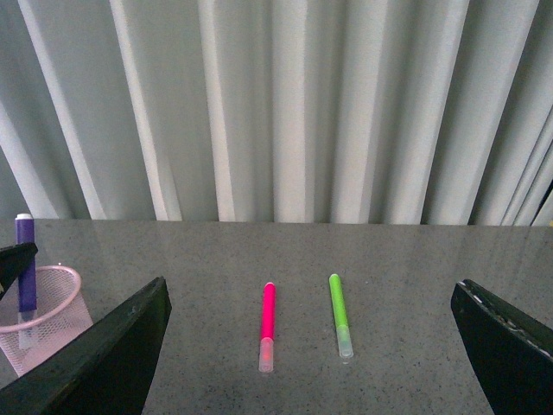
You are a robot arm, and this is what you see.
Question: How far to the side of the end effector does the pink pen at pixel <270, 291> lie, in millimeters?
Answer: Left: 18 millimeters.

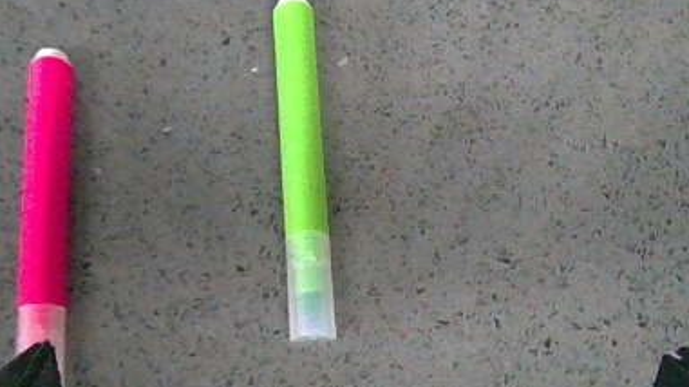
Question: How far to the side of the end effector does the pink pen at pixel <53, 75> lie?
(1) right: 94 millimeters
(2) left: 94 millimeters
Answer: (2) left: 94 millimeters

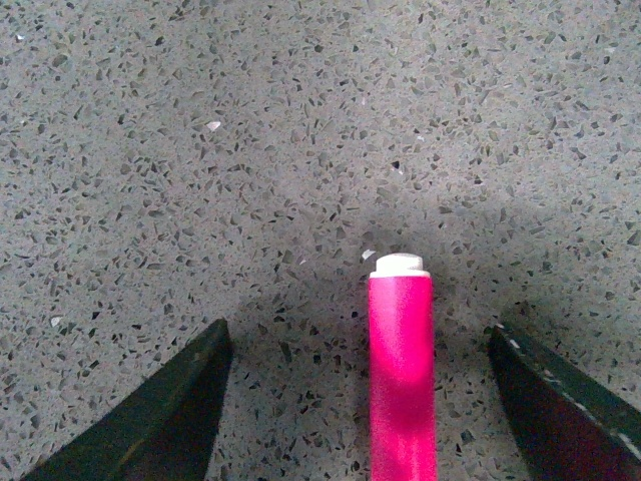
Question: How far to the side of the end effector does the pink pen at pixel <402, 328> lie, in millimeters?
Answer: Right: 11 millimeters.

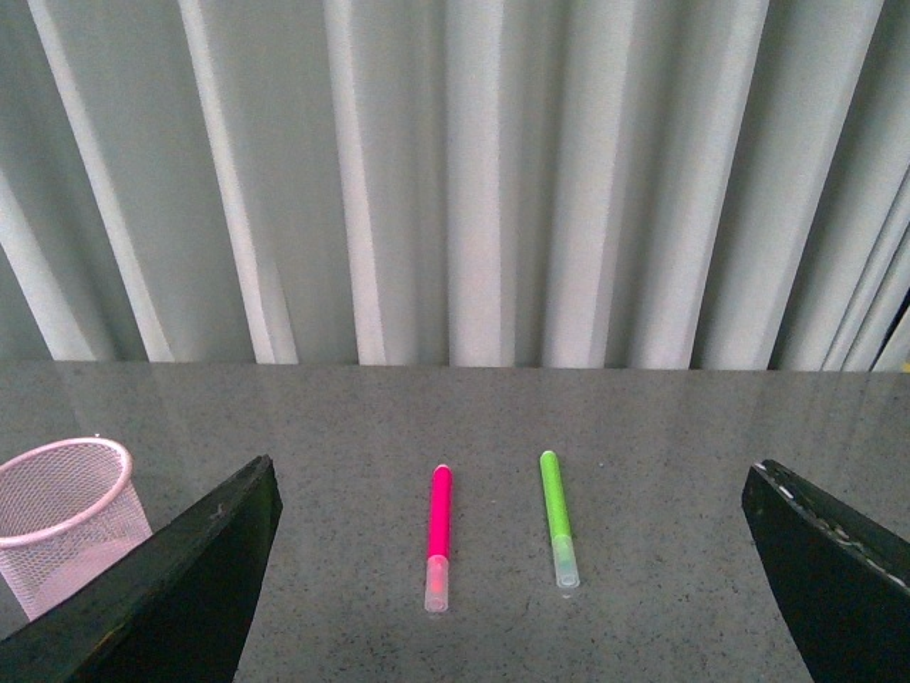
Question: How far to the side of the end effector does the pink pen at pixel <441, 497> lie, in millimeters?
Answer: Left: 20 millimeters.

